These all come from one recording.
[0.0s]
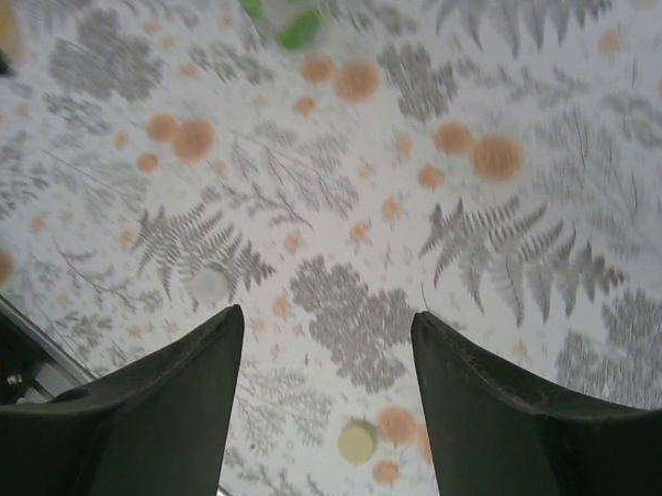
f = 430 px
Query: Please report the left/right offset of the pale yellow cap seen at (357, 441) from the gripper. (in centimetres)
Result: 2.3 cm right.
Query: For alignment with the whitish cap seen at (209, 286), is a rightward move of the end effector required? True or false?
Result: False.
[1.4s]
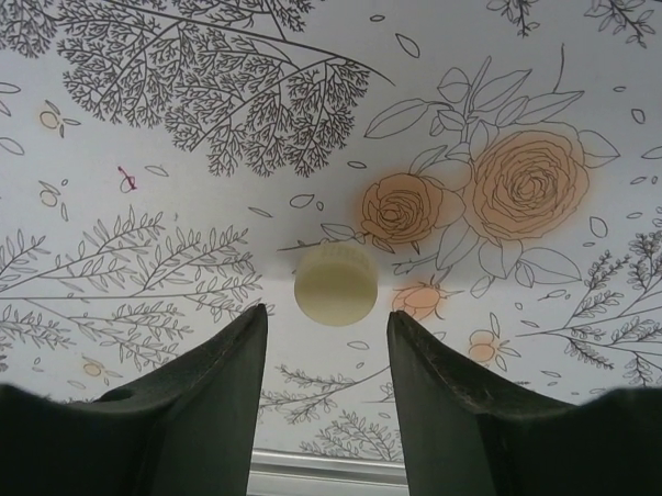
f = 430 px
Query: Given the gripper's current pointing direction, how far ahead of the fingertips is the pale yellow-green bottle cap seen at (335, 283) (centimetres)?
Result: 0.9 cm.
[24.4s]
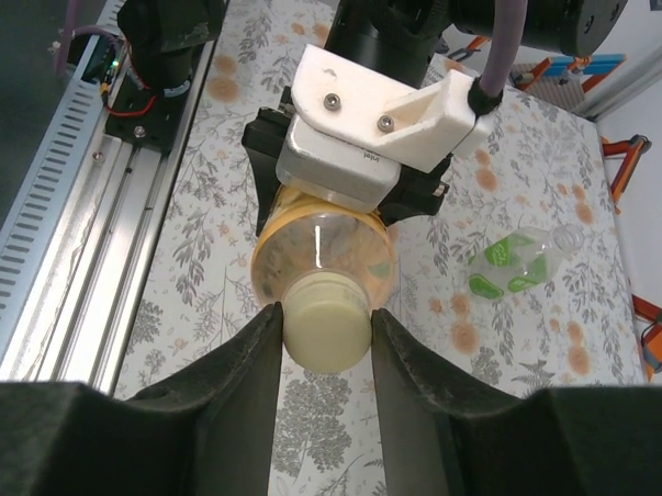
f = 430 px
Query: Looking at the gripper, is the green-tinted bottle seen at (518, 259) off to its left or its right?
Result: Right.
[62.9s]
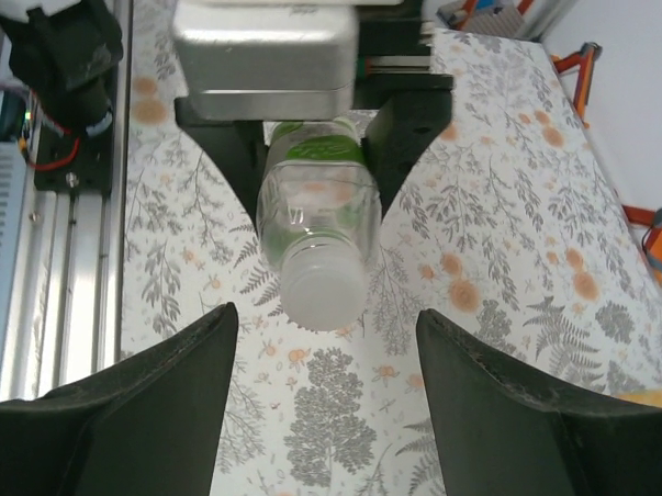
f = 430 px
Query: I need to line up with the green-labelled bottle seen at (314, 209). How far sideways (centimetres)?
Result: 0.5 cm left.
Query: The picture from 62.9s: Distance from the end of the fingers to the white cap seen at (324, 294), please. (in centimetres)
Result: 0.9 cm.
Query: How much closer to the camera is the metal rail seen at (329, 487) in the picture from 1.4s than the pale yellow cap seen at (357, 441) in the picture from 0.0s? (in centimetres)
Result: 12.8 cm.
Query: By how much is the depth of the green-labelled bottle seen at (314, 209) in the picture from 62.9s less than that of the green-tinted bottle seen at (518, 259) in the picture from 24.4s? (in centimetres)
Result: 30.7 cm.
